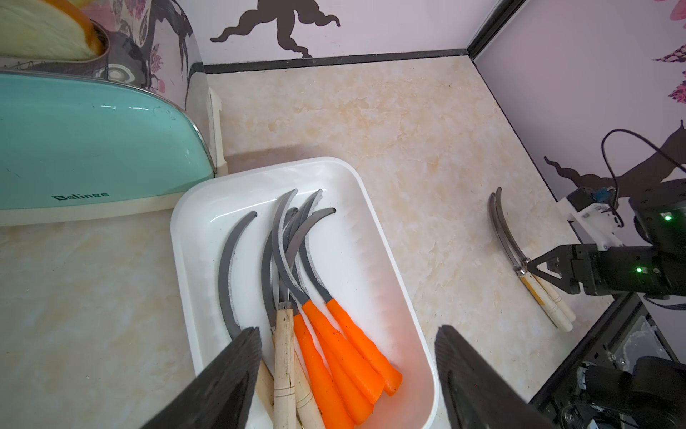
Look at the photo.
- At what distance from the camera does the spot at 547,371 appear?
- 44.3 cm
- At what distance from the camera does the mint toaster near 93,149 appear?
- 20.6 cm
- At what distance from the camera does the spot at 512,207 appear?
- 55.9 cm
- At what distance from the camera does the spot at 326,277 appear?
- 36.8 cm
- At what distance from the camera does the spot at 518,243 appear?
- 52.8 cm
